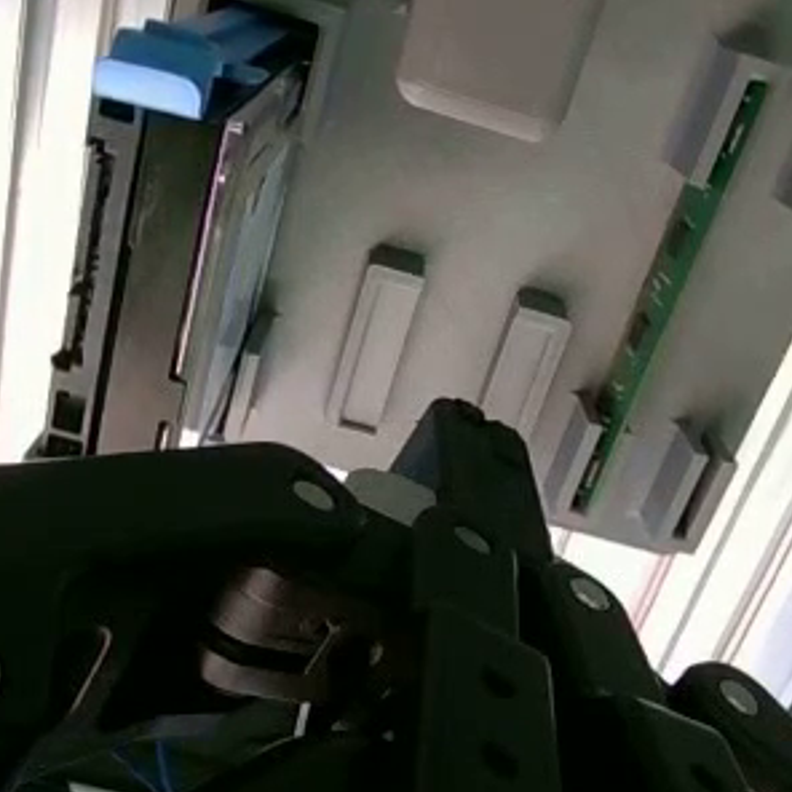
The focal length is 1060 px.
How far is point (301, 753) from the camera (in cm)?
9.0
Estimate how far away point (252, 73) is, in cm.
19.5
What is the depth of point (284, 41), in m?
0.249
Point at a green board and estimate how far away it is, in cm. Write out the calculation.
Position in the image: (691, 220)
Opposite edges: (575, 491), (752, 81)
Apparent size = √((752 - 575)² + (491 - 81)²) = 447 px
True size ≈ 12.6 cm
Distance = focal length × true size / apparent size = 1060 × 12.6 / 447 = 29.9 cm
